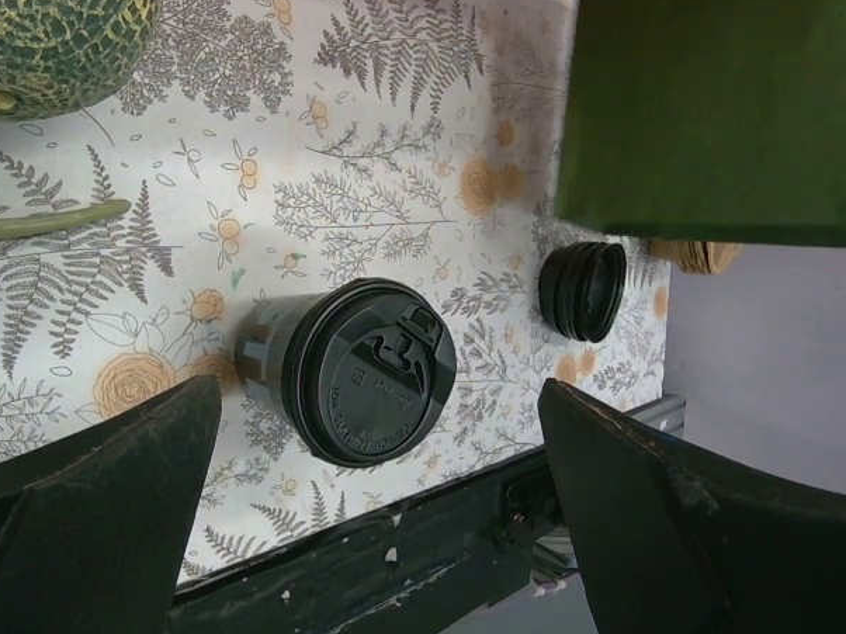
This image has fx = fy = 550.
Does the green melon sit on the left-hand side of the gripper in this picture? (yes/no) -> Yes
How far in front of the tool tip does the small black disposable coffee cup @ (354, 361) sit along the gripper's axis, ignoring sideways offset? Tell me briefly. -> Approximately 6 centimetres.
What is the depth gap between the gripper fingertips and the green melon, along the approach direction only? Tell me briefly. -> About 8 centimetres, forward only.
